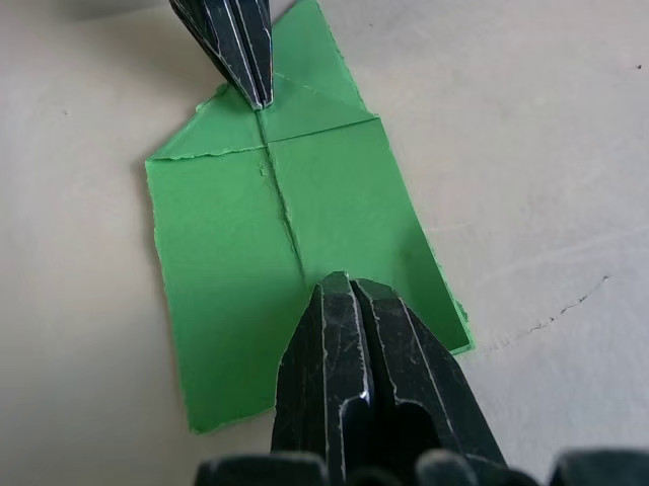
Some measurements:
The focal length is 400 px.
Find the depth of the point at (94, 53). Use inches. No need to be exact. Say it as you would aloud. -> Five inches.
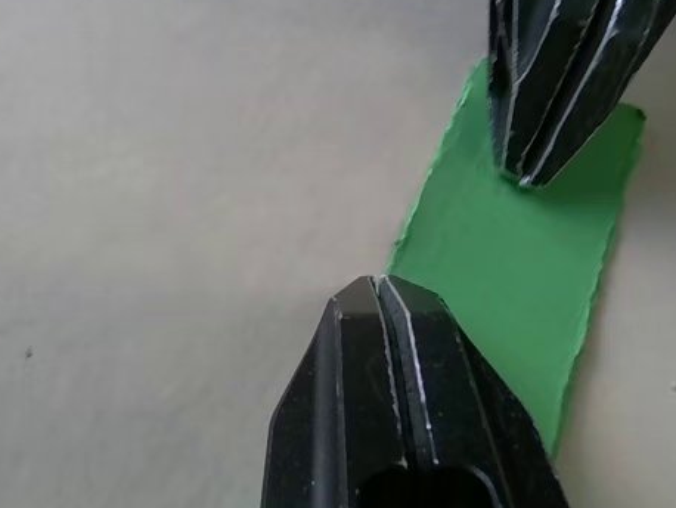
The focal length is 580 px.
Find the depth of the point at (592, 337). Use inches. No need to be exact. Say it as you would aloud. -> Four inches.
